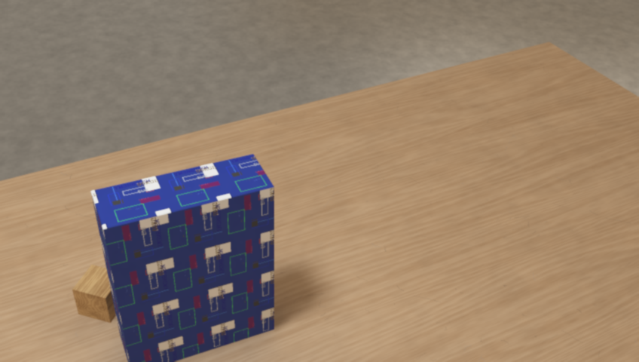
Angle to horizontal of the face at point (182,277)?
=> ~90°
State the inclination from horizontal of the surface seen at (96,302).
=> ~90°
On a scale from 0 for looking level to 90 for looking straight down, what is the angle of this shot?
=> ~38°
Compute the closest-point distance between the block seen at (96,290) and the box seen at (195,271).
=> ~1.1 inches
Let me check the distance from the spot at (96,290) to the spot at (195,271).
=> ~7.1 inches
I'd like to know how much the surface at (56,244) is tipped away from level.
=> ~0°
